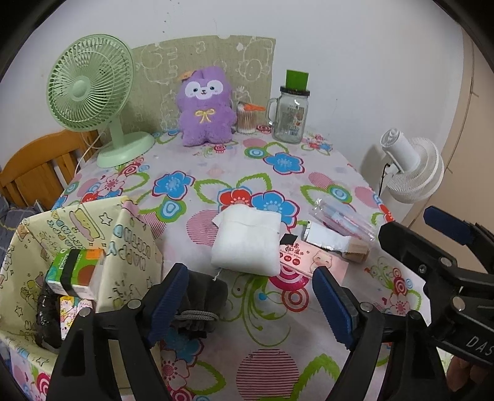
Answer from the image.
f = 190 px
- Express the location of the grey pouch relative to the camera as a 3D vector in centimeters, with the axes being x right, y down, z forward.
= (-4.0, 6.8, 14.5)
